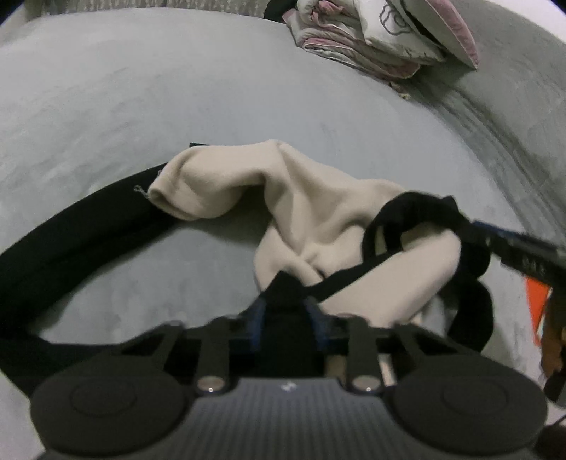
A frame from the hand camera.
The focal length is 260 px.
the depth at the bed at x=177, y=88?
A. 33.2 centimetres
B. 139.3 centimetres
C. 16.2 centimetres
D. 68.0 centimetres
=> A
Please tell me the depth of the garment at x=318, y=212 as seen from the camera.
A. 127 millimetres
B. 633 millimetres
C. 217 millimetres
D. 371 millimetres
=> C
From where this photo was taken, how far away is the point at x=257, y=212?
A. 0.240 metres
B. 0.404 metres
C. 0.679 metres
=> A
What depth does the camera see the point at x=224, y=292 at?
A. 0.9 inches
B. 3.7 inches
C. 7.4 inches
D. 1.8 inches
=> C
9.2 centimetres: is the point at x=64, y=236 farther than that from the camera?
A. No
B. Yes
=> B
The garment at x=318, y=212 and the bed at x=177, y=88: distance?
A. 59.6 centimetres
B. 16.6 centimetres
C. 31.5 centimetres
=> C
